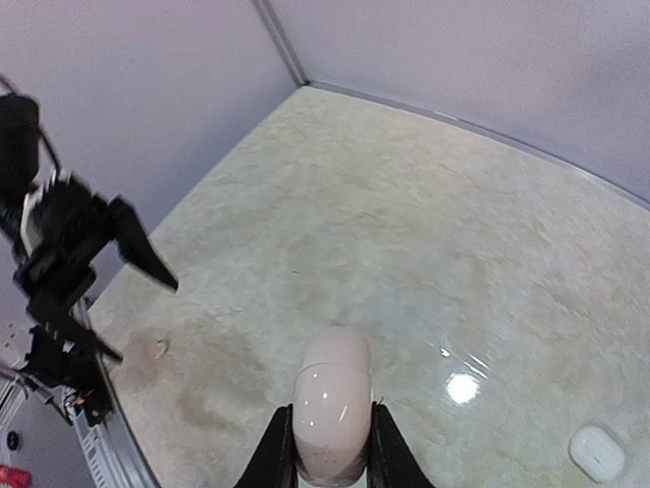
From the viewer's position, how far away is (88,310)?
61.6 cm

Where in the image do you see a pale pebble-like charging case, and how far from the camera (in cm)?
(331, 397), 8.1 cm

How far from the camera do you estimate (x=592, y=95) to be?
1.001ft

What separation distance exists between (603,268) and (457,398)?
9.09 inches

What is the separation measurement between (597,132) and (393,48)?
34.2 cm

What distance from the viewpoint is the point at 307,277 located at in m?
0.464

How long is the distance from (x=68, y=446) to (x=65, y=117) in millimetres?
606

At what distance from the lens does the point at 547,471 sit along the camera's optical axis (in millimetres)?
238

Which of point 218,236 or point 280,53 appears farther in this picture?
point 280,53

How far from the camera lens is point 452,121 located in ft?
1.721

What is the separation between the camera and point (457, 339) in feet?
1.145

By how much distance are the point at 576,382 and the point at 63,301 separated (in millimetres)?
477

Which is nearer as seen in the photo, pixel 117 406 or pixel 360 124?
pixel 117 406

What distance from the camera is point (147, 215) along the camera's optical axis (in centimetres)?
68.4

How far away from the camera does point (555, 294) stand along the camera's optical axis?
0.329 meters

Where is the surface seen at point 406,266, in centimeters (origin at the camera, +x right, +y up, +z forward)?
(9.9, -3.0, 41.9)

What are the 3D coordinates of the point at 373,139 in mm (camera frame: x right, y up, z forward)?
(79, 173, 565)

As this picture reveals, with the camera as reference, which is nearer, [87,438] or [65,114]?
[87,438]
